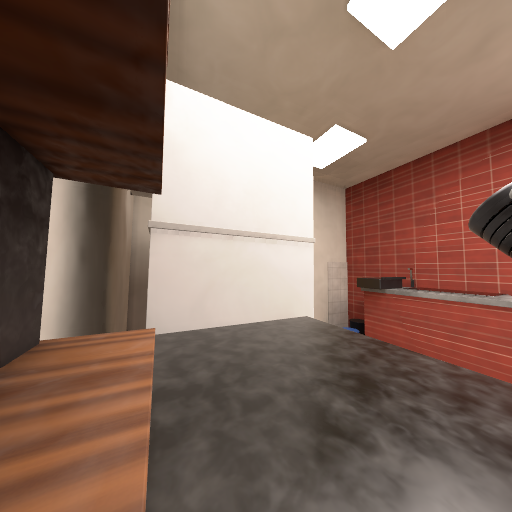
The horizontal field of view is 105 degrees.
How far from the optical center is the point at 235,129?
829mm

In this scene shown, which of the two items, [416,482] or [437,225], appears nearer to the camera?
[416,482]

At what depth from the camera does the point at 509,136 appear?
6.470 feet

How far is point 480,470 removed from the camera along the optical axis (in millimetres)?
207

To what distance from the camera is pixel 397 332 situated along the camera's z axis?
227.2 cm

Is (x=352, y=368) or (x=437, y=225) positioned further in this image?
(x=437, y=225)

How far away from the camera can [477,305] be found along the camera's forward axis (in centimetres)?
171.3

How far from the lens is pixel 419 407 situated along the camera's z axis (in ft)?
0.99

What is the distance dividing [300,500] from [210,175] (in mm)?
832

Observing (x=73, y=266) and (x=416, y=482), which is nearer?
(x=416, y=482)

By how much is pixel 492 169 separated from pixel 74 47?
3349 mm

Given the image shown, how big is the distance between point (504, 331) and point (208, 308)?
237.5 cm

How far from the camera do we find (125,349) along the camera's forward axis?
32.1 centimetres

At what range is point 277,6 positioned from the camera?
1.15 m

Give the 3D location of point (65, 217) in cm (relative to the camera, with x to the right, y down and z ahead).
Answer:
(-62.5, -12.6, 64.1)

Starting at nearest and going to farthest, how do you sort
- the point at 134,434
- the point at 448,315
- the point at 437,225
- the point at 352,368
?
the point at 134,434 < the point at 352,368 < the point at 448,315 < the point at 437,225

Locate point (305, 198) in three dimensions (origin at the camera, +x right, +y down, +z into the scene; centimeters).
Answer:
(24.9, -28.9, 98.2)

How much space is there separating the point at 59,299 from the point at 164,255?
346 mm

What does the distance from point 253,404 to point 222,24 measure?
6.386ft

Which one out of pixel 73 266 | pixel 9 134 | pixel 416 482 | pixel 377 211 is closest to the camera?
pixel 416 482

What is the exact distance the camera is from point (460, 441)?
0.794 ft

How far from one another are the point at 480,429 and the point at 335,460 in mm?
217

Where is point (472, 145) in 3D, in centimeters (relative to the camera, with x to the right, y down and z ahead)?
(244.8, -124.9, 220.6)
